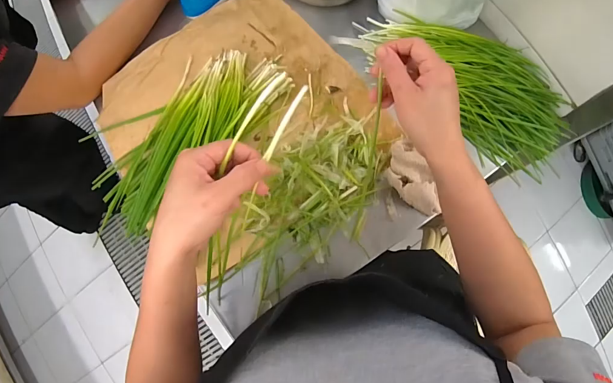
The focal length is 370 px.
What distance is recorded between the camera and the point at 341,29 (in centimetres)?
57.2

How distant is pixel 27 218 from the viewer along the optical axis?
54.92 inches

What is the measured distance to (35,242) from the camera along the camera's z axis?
1365 millimetres

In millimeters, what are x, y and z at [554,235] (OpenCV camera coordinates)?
(1129, 154, 1418)

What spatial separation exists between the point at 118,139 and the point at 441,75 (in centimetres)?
43.4

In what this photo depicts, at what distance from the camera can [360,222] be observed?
0.467 m

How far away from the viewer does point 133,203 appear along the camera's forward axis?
0.449 m

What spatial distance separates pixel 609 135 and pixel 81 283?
7.394 ft

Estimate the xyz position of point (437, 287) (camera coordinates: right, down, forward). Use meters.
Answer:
(0.173, 0.121, 0.457)

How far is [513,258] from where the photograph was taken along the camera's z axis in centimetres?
29.5

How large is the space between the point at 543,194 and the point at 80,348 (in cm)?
210.2

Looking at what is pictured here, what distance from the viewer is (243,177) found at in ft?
0.887

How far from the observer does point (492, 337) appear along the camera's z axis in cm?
31.0

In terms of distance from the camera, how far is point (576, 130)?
479 millimetres

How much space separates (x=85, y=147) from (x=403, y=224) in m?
0.857

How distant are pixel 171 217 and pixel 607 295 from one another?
1933 millimetres

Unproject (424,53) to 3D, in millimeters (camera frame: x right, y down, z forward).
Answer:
(100, -121, 294)
